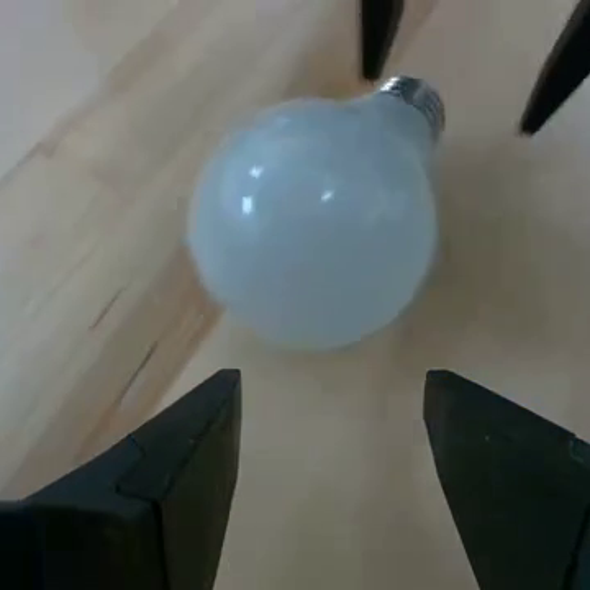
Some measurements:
Side to side, the width of the bulb is about 5.4cm.
The bulb appears at a camera distance of 10.6cm.
